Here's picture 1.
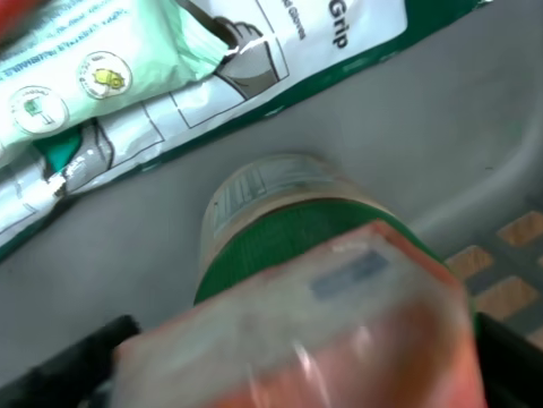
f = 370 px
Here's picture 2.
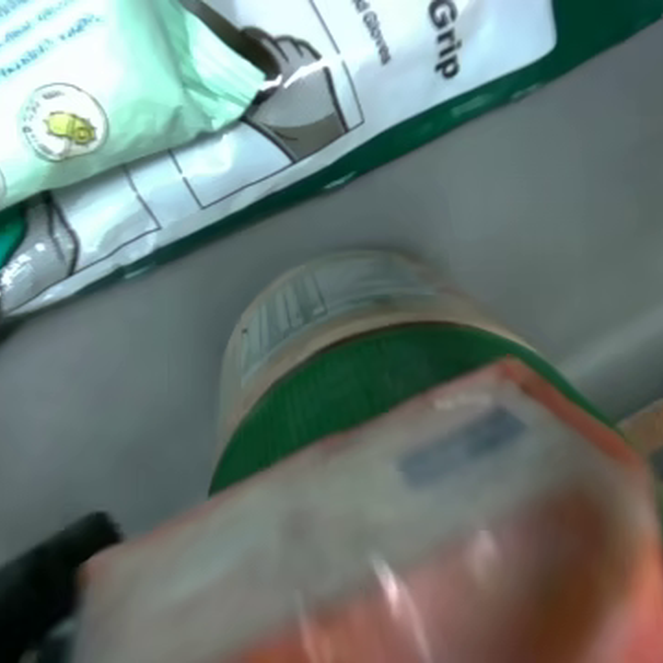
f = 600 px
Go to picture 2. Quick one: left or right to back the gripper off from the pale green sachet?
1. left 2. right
2
